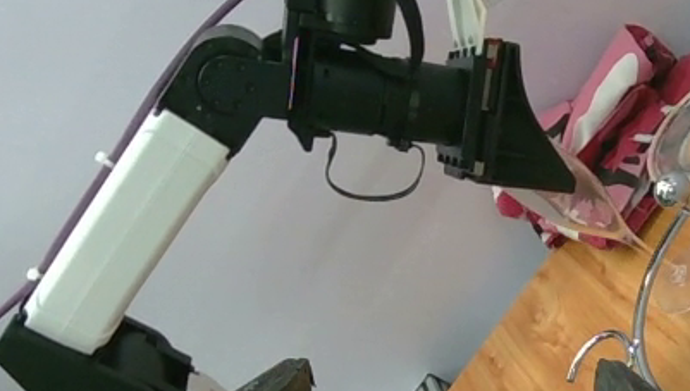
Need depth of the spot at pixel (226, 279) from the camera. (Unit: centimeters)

90.2

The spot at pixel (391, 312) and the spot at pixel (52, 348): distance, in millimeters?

488

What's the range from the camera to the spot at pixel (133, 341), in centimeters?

58.6

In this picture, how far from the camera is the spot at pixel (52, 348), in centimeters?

52.6

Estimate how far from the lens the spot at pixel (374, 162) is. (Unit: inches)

34.7

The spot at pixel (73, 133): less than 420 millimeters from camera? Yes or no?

no

